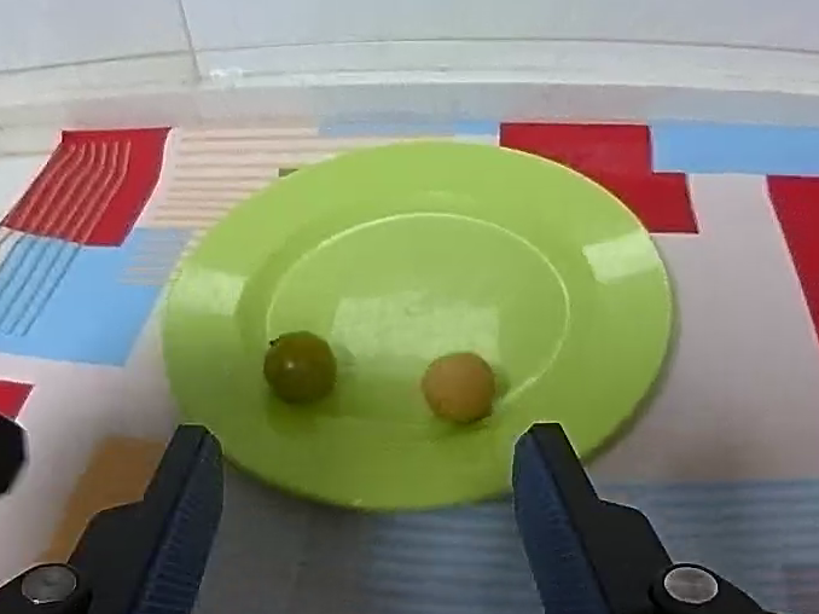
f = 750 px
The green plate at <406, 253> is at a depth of 0.356 meters.
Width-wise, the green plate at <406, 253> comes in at 0.214 meters.
